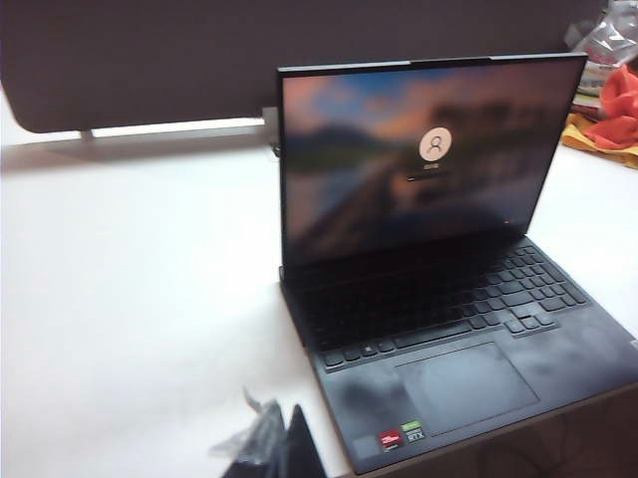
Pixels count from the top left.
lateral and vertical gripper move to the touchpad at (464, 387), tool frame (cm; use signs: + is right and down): +14, +26
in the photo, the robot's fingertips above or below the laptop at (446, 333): below
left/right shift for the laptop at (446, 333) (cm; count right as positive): +14
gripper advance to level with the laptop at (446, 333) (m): 0.32
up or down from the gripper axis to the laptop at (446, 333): down
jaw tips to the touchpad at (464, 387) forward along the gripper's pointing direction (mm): 255
